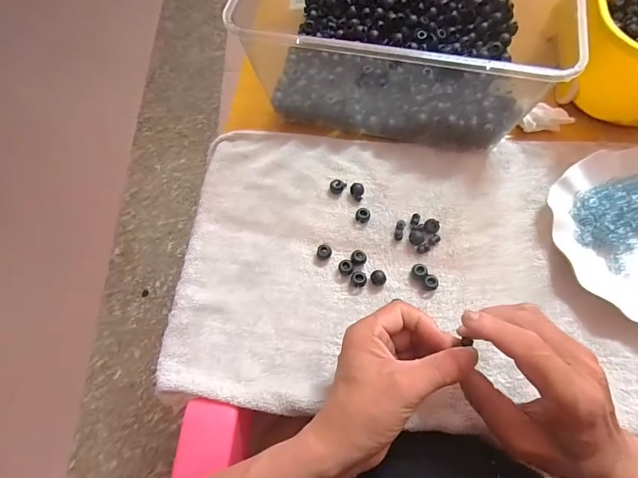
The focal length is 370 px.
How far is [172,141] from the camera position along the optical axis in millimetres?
1254

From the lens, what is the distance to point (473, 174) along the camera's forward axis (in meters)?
0.415

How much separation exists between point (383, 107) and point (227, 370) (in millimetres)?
333

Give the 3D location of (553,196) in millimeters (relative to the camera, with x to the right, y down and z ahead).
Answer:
(236, -42, 376)

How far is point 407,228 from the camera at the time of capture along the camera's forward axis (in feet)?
1.286

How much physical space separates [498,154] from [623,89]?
0.128m

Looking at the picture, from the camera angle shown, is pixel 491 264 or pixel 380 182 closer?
pixel 491 264

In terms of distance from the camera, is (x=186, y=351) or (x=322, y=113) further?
(x=322, y=113)

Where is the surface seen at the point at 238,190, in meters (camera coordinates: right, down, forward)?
(-0.091, -0.055, 0.424)

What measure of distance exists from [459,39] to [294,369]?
0.433 meters

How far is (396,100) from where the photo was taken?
442 mm

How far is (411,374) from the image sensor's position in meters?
0.258

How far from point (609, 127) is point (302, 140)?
1.204 ft

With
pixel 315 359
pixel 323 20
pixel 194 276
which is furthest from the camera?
pixel 323 20

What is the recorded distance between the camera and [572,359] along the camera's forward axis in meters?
0.242

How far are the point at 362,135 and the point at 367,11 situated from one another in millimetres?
176

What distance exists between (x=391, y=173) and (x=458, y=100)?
10.5 centimetres

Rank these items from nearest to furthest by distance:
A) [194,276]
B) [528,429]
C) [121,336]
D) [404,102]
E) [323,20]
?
1. [528,429]
2. [194,276]
3. [404,102]
4. [323,20]
5. [121,336]

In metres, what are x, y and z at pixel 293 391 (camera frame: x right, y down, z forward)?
(-0.023, 0.137, 0.336)

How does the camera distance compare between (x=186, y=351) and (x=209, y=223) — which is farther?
(x=209, y=223)

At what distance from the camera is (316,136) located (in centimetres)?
45.0

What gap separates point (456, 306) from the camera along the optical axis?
0.362 metres

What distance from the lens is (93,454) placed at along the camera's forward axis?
78.5 centimetres
